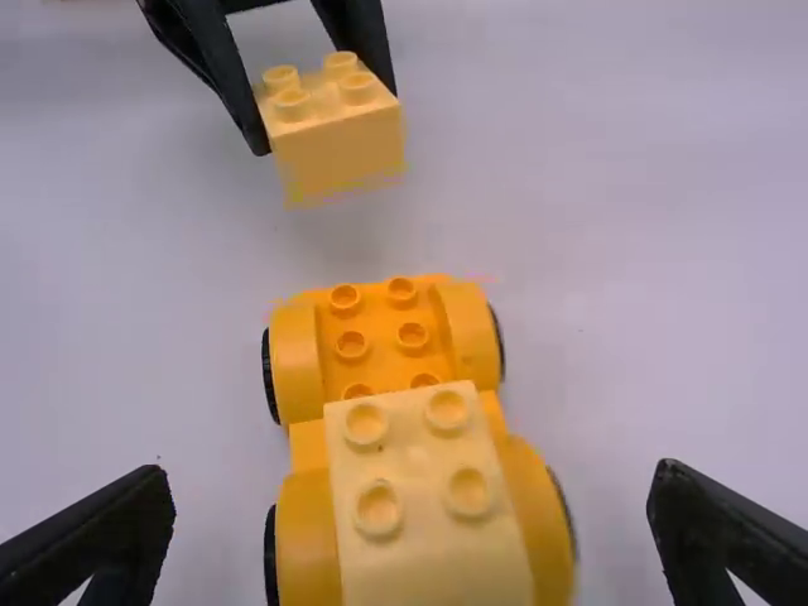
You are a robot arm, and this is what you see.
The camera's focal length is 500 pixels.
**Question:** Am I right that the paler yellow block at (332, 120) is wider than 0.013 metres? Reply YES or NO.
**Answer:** YES

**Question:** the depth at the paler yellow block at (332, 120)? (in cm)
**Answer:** 11.3

